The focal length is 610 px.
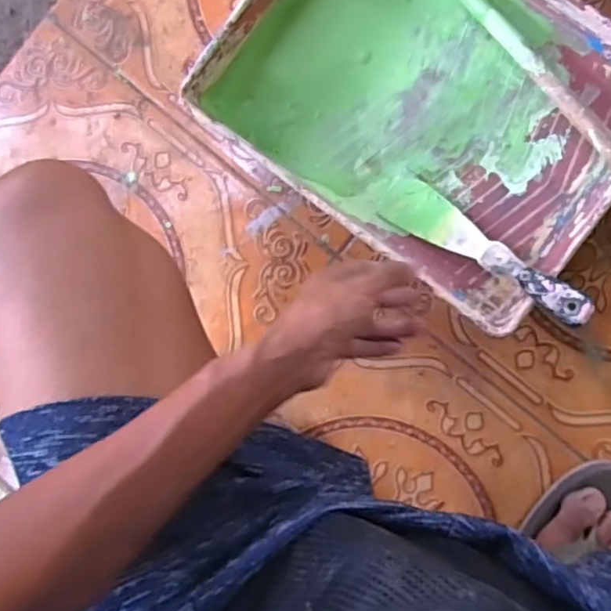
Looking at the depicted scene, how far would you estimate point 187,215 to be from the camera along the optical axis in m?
0.63

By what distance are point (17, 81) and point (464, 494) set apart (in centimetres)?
62.8

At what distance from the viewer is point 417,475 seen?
60.1cm

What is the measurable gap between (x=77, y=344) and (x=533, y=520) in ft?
1.39

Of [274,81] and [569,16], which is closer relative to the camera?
[569,16]

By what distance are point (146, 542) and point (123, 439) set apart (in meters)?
0.06

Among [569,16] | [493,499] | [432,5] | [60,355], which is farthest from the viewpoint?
[493,499]

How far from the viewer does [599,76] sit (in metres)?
0.49

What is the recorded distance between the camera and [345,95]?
1.828ft

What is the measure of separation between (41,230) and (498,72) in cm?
39.3

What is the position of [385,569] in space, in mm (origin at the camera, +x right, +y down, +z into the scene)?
(44, 134, 332)

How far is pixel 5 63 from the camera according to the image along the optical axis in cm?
69.4

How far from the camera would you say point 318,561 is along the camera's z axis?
1.181 feet

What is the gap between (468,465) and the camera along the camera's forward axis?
58.8 cm

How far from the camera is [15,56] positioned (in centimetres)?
66.6

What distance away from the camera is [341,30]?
552 millimetres

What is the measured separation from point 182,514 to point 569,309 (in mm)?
321

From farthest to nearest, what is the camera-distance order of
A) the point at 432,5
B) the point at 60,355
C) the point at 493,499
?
the point at 493,499
the point at 432,5
the point at 60,355

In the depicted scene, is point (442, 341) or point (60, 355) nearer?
point (60, 355)

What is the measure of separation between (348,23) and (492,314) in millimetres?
306

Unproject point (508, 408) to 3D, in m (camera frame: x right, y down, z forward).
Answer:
(0.197, 0.096, 0.575)

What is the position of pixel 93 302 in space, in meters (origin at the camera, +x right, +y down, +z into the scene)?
(-0.127, -0.005, 0.398)
